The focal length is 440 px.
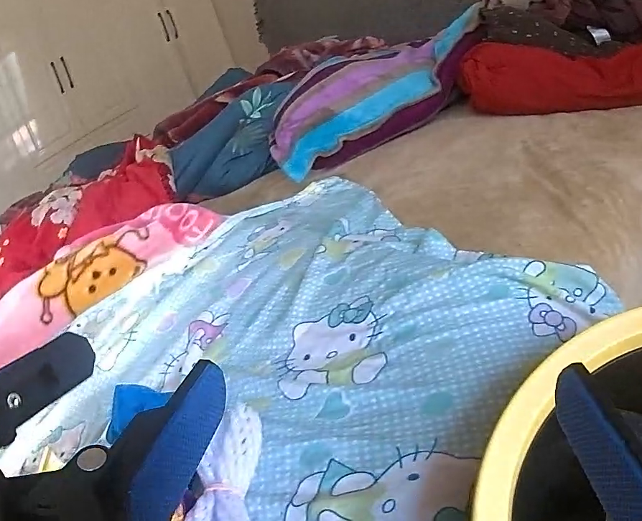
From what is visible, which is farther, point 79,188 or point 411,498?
point 79,188

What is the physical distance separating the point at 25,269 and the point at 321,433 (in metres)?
0.731

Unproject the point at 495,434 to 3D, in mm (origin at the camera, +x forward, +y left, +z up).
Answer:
(209, -90, -94)

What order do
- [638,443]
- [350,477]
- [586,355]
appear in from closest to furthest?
[638,443]
[586,355]
[350,477]

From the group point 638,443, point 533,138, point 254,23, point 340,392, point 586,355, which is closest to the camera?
point 638,443

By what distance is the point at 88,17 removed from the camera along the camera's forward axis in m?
2.271

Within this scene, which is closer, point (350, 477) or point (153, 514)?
point (153, 514)

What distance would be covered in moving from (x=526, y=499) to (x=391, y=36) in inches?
68.42

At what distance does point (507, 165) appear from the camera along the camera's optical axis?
58.6 cm

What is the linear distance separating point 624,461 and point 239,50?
329.4cm

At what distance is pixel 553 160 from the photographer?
550mm

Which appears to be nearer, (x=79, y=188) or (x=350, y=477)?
(x=350, y=477)

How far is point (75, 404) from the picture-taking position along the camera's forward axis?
1.503ft

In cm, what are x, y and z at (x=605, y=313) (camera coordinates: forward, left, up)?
(32.5, -24.5, -4.8)

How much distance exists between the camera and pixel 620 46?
2.049 feet

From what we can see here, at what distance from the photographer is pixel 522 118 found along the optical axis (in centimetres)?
73.5

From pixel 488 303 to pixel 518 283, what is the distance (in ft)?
0.115

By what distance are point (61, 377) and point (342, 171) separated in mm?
721

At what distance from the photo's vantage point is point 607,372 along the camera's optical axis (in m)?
0.233

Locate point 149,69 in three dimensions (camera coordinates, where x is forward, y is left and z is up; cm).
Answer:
(264.4, 120.9, 126.9)

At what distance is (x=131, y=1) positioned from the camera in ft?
7.930

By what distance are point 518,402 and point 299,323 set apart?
25.4 cm

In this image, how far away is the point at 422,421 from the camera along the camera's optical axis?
287 mm
